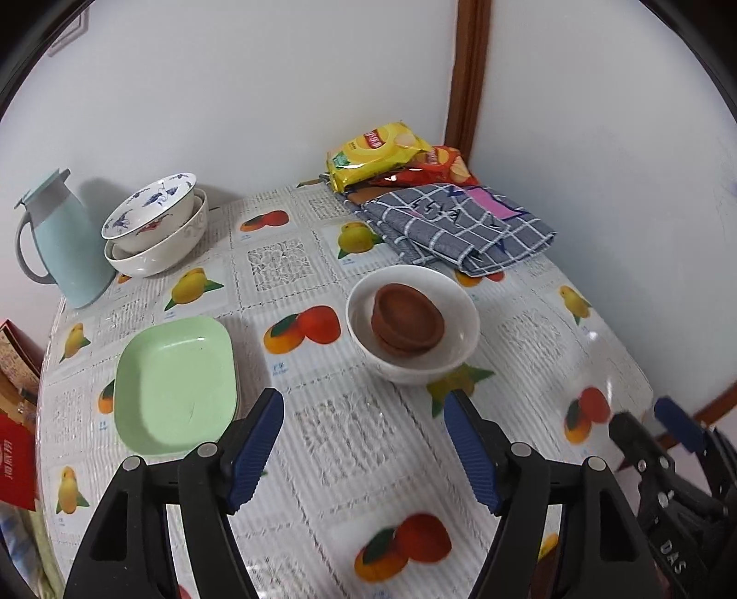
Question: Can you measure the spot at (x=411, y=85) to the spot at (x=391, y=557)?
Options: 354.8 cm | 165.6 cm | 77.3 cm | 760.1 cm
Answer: 77.3 cm

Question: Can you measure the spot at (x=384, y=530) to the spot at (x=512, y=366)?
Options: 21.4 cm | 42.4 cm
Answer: 21.4 cm

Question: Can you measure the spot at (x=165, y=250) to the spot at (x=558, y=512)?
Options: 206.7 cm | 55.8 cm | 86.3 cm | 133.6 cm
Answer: 55.8 cm

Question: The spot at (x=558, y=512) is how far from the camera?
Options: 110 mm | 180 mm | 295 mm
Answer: 180 mm

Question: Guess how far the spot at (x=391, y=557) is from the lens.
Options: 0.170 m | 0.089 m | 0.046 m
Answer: 0.170 m

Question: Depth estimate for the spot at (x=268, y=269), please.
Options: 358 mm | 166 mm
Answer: 358 mm

